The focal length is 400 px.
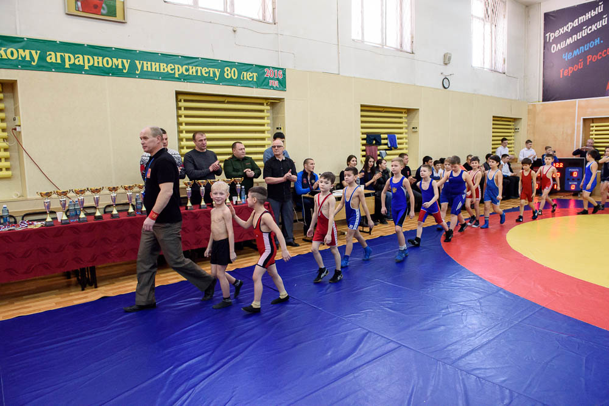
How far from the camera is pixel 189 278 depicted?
4.41m

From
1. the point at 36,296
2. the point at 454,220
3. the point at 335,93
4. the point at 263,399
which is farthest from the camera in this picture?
the point at 335,93

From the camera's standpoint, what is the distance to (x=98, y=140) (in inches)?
243

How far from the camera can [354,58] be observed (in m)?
9.67

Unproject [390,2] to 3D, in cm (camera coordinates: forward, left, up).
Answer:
(1064, -229, 538)

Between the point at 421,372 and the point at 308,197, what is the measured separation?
5234 millimetres

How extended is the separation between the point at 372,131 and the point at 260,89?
378cm

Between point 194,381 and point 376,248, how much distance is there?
175 inches

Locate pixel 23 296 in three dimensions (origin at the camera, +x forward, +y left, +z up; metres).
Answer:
(4.93, 3.48, -1.15)

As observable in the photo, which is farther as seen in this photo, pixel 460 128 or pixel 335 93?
pixel 460 128

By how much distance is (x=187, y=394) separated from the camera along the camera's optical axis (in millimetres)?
2787

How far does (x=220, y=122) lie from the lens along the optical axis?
7.68 metres

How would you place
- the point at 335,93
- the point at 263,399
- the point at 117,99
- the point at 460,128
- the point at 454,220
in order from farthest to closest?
1. the point at 460,128
2. the point at 335,93
3. the point at 454,220
4. the point at 117,99
5. the point at 263,399

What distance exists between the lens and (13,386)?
9.66ft

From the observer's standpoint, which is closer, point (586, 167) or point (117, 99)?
point (117, 99)

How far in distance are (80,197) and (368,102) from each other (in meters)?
7.00

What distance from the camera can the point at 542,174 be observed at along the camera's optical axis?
9.65 meters

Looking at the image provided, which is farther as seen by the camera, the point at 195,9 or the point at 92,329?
the point at 195,9

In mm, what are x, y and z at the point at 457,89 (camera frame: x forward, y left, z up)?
(12500, -4796, 3580)

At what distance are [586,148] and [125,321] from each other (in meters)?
14.9

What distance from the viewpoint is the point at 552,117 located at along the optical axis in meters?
14.7

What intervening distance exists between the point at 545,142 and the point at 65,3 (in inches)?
611

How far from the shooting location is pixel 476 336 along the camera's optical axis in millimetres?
3547
